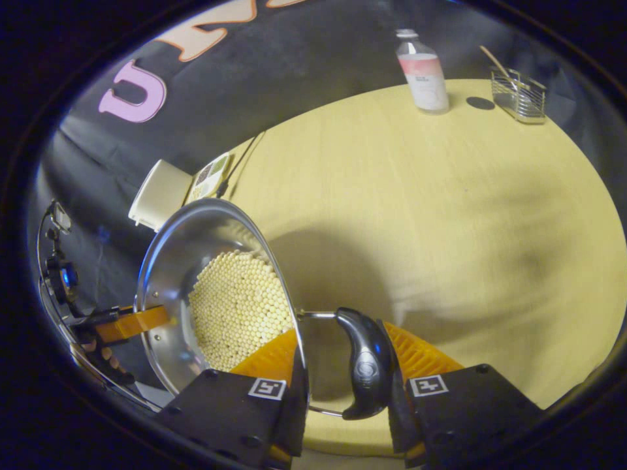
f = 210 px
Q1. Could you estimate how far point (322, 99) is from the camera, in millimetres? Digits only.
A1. 406

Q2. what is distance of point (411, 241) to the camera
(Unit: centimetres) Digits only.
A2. 20.8

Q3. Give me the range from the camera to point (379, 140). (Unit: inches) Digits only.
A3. 11.5

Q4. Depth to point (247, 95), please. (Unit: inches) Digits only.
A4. 14.8

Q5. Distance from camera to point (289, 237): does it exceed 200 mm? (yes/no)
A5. Yes.

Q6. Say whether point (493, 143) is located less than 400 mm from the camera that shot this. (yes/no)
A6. Yes.

